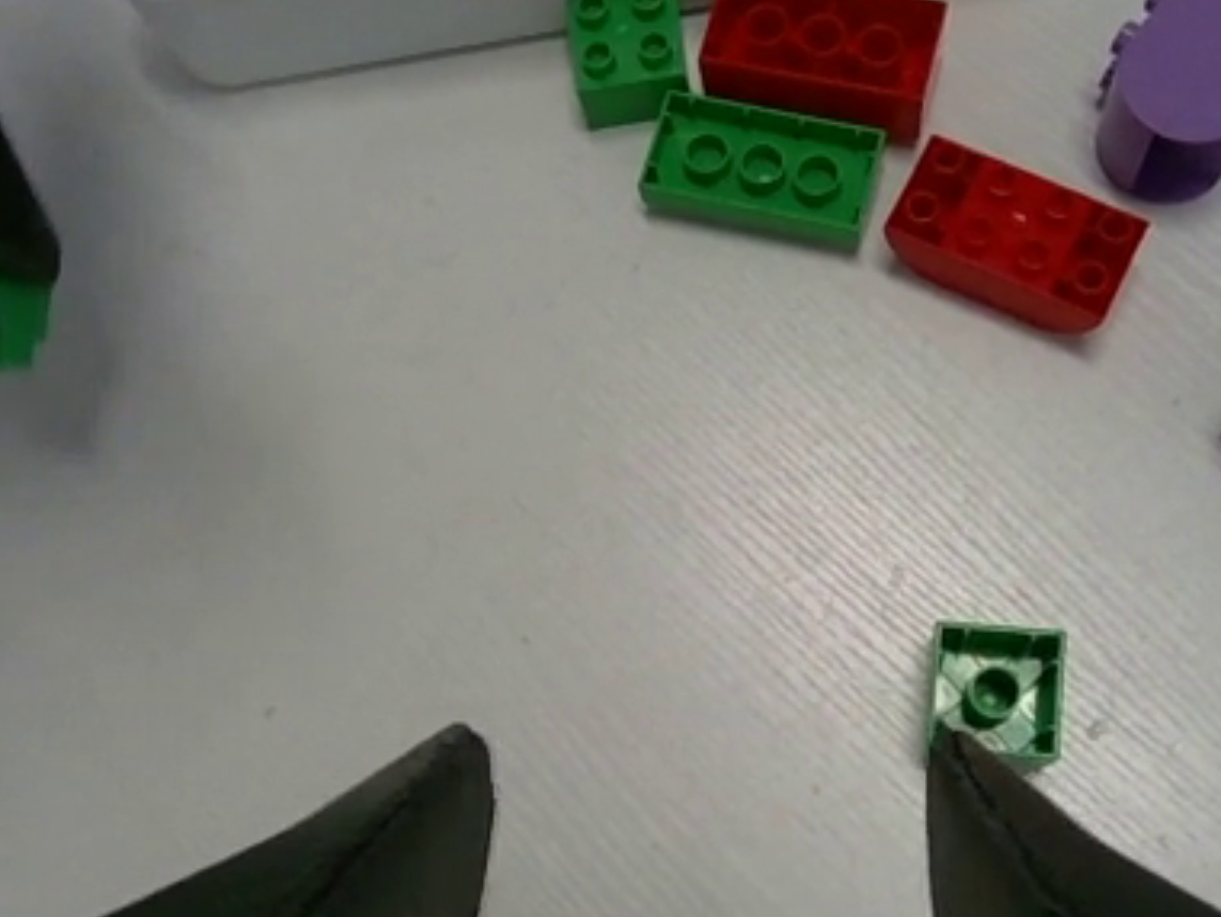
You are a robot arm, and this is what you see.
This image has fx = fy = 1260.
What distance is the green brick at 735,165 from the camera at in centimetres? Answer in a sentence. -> The depth is 35.3 centimetres.
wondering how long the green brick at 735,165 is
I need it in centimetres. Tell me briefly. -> Around 6.5 centimetres, longest side.
